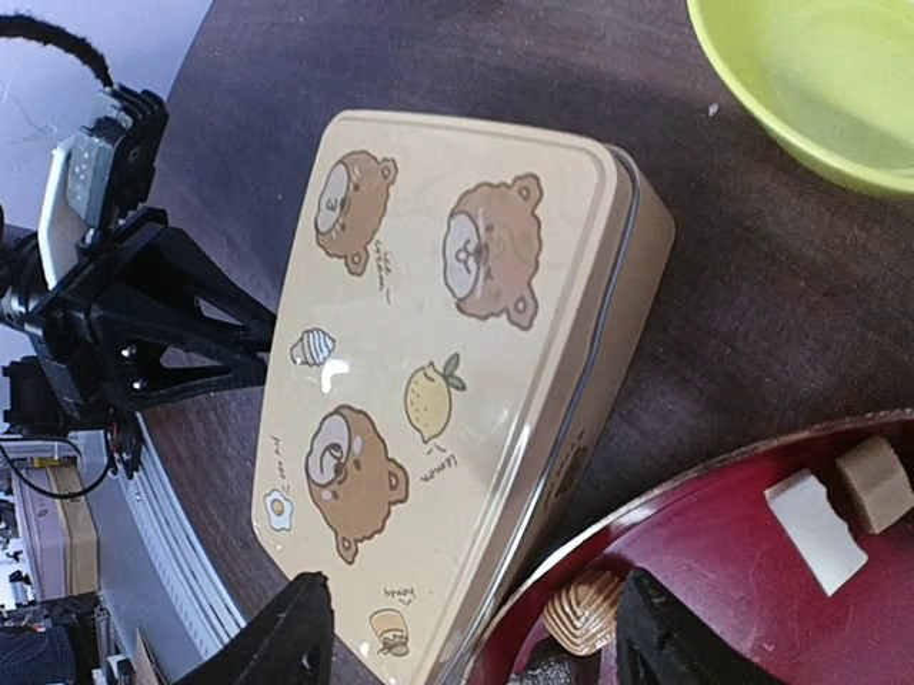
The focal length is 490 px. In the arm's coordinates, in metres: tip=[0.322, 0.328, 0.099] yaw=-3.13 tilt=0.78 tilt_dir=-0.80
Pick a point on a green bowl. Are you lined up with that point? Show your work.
Green bowl: pixel (820, 70)
Going straight down, the gripper lands at: (577, 533)
Offset right in the image ~ 0.096 m
Offset up in the image ~ 0.143 m
Image right, in the arm's axes = (cos(yaw), sin(yaw)) = (cos(-3.13), sin(-3.13)) = (-1.000, -0.012)
Image up, in the arm's axes = (-sin(yaw), cos(yaw)) = (0.012, -1.000)
Move = offset right * image right + offset up * image up = 0.096 * (-1.000, -0.012) + 0.143 * (0.012, -1.000) = (-0.094, -0.144) m
Target = tip + move = (0.322, 0.328) + (-0.094, -0.144) = (0.228, 0.184) m
Length of the move = sqrt((-0.094)**2 + (-0.144)**2) = 0.172 m
Lined up (within 0.02 m)? 0.172 >= 0.02, so no
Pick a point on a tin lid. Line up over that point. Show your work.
Tin lid: pixel (452, 234)
Going straight down, the gripper lands at: (577, 533)
Offset right in the image ~ -0.019 m
Offset up in the image ~ 0.088 m
Image right, in the arm's axes = (cos(yaw), sin(yaw)) = (cos(-3.13), sin(-3.13)) = (-1.000, -0.012)
Image up, in the arm's axes = (-sin(yaw), cos(yaw)) = (0.012, -1.000)
Move = offset right * image right + offset up * image up = -0.019 * (-1.000, -0.012) + 0.088 * (0.012, -1.000) = (0.020, -0.088) m
Target = tip + move = (0.322, 0.328) + (0.020, -0.088) = (0.342, 0.240) m
Length of the move = sqrt(0.020**2 + (-0.088)**2) = 0.090 m
Lined up already (within 0.02 m)? 0.090 >= 0.02, so no
